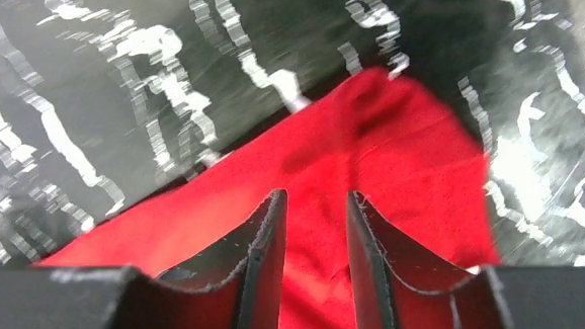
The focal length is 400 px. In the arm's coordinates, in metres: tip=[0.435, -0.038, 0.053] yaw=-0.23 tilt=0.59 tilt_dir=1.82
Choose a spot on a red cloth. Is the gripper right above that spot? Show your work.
Red cloth: pixel (380, 139)
Spot straight below the gripper: (338, 166)
Offset right in the image ~ 0.018 m
Offset up in the image ~ 0.014 m
Image right, in the arm's axes = (cos(yaw), sin(yaw)) = (cos(-0.23), sin(-0.23)) = (0.974, -0.228)
Image up, in the arm's axes = (-sin(yaw), cos(yaw)) = (0.228, 0.974)
Move = offset right * image right + offset up * image up = 0.018 * (0.974, -0.228) + 0.014 * (0.228, 0.974) = (0.021, 0.010) m
Goal = tip + move = (0.435, -0.038) + (0.021, 0.010) = (0.456, -0.028) m
Distance to move = sqrt(0.021**2 + 0.010**2) = 0.023 m
Lined up (within 0.02 m)? 0.023 >= 0.02, so no
